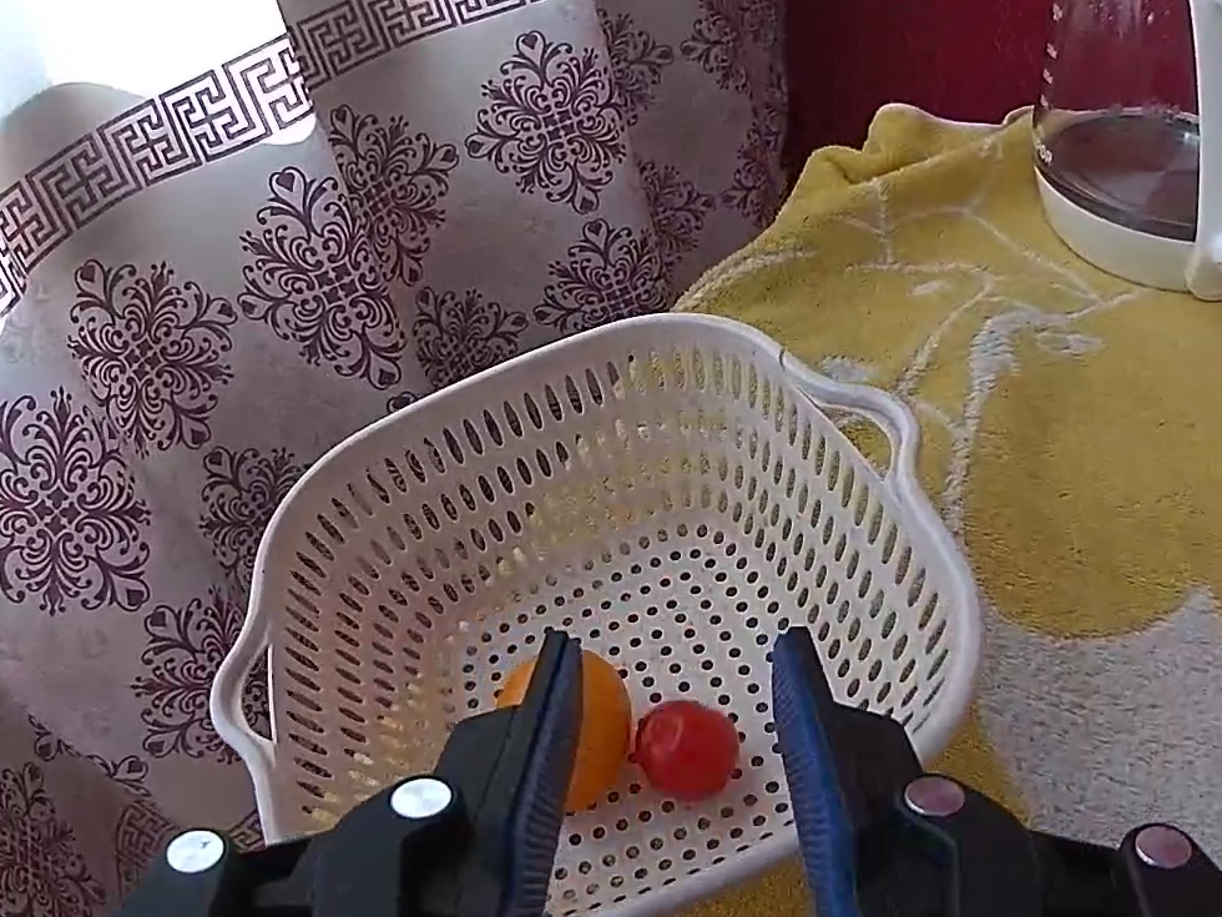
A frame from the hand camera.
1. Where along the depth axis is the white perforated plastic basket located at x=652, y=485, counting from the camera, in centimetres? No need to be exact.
26 cm
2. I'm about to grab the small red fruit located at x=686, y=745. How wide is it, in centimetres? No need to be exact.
3 cm
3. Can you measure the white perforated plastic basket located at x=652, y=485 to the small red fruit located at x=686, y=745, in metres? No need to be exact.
0.10 m
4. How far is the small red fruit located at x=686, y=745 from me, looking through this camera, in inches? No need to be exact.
7 in
